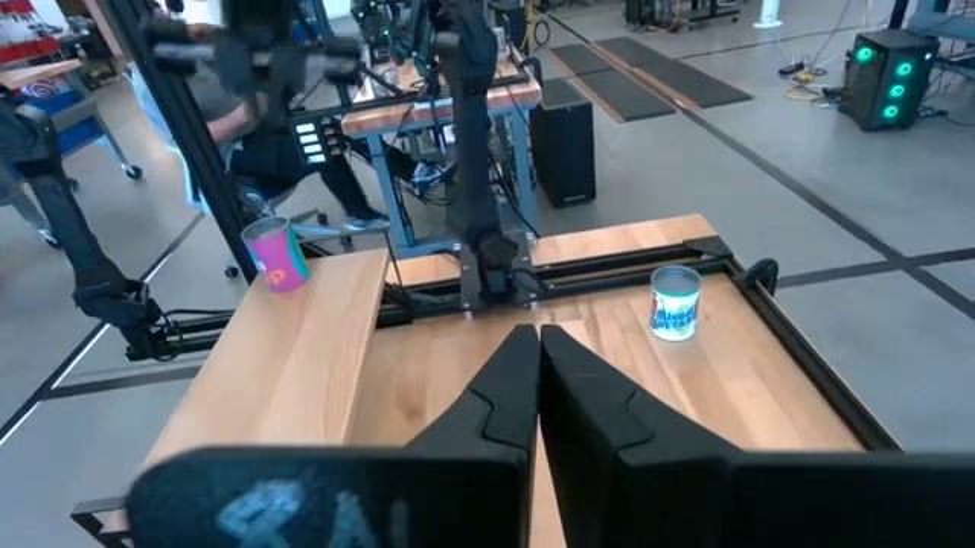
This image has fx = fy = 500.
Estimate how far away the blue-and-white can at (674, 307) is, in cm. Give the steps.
Actual span ≈ 10.6 cm
Edges: (673, 341), (676, 265)
Apparent span = sqrt((676 - 673)^2 + (341 - 265)^2) = 76 px
Distance from the camera = focal length * actual span / apparent span = 500 * 10.6 / 76 = 69.7 cm
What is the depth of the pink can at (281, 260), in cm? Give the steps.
Actual span ≈ 10.7 cm
Edges: (260, 218), (295, 288)
Apparent span = sqrt((295 - 260)^2 + (288 - 218)^2) = 78 px
Distance from the camera = focal length * actual span / apparent span = 500 * 10.7 / 78 = 68.6 cm
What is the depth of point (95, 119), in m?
4.34
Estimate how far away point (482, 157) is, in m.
0.70
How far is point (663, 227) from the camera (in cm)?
93.0
